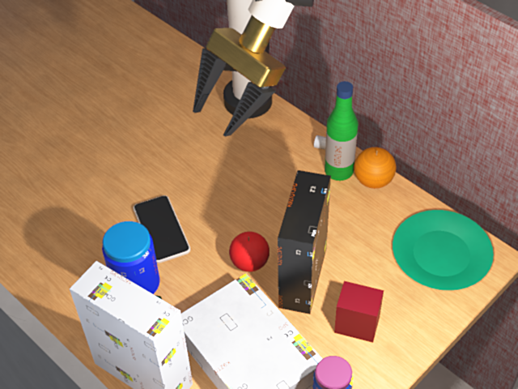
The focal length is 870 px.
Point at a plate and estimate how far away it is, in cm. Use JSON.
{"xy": [443, 250], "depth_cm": 164.7}
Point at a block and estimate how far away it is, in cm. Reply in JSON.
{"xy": [358, 311], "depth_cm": 146.9}
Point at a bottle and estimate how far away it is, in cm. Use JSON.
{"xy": [341, 135], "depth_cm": 166.6}
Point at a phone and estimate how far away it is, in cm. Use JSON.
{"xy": [163, 228], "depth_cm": 169.1}
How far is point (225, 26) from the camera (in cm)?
228.9
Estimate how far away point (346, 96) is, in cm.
160.7
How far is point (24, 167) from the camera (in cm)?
181.2
